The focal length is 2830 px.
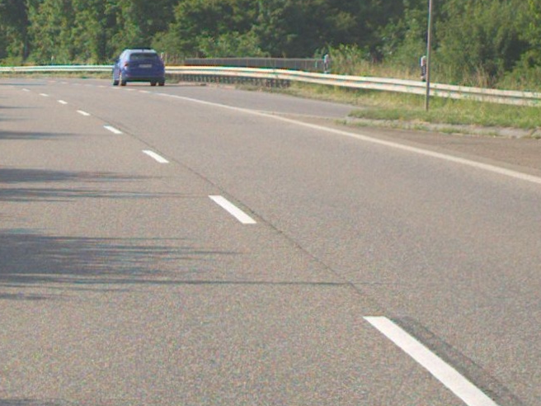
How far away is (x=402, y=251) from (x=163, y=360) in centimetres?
683

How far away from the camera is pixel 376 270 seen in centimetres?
1805

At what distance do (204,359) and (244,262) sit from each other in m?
5.44

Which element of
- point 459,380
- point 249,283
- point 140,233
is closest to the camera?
point 459,380

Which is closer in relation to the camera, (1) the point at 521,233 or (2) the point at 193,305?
(2) the point at 193,305

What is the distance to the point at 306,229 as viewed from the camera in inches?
866

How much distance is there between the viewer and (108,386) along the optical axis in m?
12.1

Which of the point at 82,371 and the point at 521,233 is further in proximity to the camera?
the point at 521,233

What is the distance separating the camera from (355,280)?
1744 cm

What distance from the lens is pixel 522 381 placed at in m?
12.5

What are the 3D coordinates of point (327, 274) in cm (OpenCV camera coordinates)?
(36, 45, 1801)

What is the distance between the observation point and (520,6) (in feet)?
262

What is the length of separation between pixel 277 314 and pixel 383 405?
142 inches

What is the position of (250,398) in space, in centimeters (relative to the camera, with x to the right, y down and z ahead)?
(-9, 81, 1187)

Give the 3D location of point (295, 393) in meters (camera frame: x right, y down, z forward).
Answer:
(0.11, 0.80, 12.07)

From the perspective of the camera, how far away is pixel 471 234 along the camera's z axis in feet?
71.0

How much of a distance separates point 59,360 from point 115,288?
3.62 meters

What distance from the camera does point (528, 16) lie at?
8045cm

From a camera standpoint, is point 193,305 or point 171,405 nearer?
point 171,405

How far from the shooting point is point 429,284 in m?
17.2

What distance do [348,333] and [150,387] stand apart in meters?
2.39

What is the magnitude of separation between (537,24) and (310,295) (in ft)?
209

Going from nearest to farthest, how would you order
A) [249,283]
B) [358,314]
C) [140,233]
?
[358,314], [249,283], [140,233]
